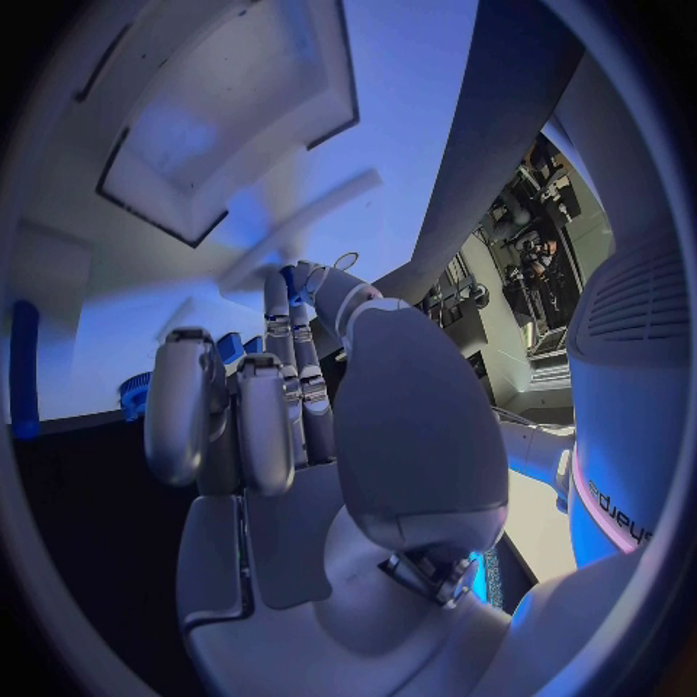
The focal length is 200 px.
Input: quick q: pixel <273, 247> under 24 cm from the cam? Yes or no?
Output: yes
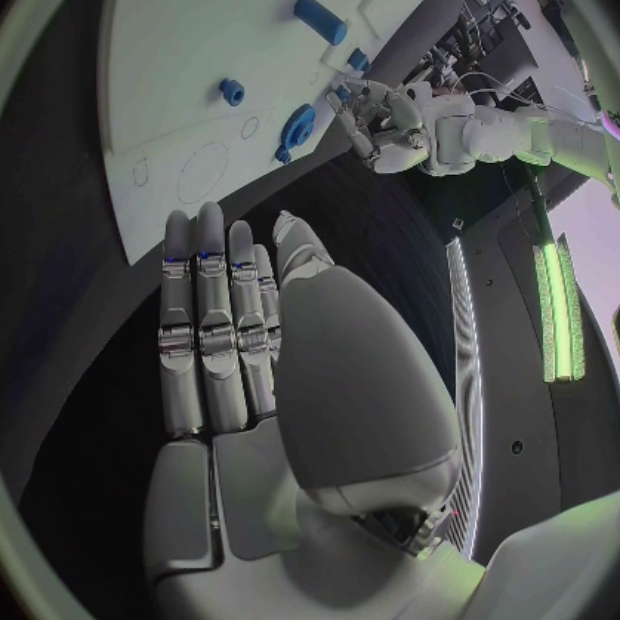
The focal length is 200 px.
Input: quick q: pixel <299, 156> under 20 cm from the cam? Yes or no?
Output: no
